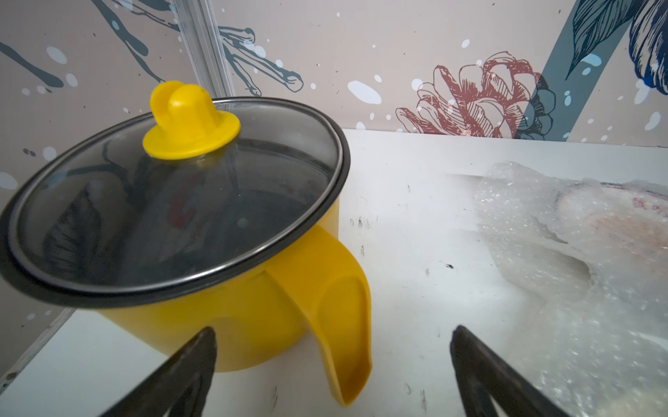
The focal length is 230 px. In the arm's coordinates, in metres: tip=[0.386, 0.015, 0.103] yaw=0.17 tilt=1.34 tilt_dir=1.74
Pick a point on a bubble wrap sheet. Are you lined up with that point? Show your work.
Bubble wrap sheet: at (576, 238)
Spot straight below the gripper: (333, 397)
Error right in the image ~ 0.231 m
Error up in the image ~ 0.109 m
Image right, in the arm's axes = (cos(yaw), sin(yaw)) = (cos(0.17), sin(0.17)) = (0.986, 0.169)
Image up, in the arm's axes = (-sin(yaw), cos(yaw)) = (-0.169, 0.986)
Move = error right * image right + error up * image up = 0.231 * (0.986, 0.169) + 0.109 * (-0.169, 0.986) = (0.209, 0.147) m
Target = tip + move = (0.386, 0.015) + (0.209, 0.147) = (0.595, 0.162) m
Length of the move = sqrt(0.209**2 + 0.147**2) = 0.256 m
Lined up (within 0.02 m)? 0.256 >= 0.02, so no
